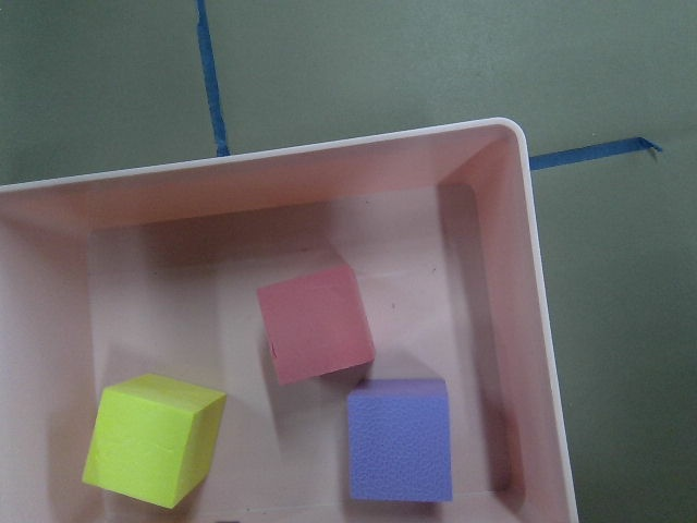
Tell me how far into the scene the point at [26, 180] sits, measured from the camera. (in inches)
16.0 inches
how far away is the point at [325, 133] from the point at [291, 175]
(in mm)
84 millimeters
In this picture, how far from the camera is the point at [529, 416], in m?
0.303 meters
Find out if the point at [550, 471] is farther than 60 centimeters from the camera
no
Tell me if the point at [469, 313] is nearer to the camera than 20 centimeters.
no
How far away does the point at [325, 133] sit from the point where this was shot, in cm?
38.8 centimeters
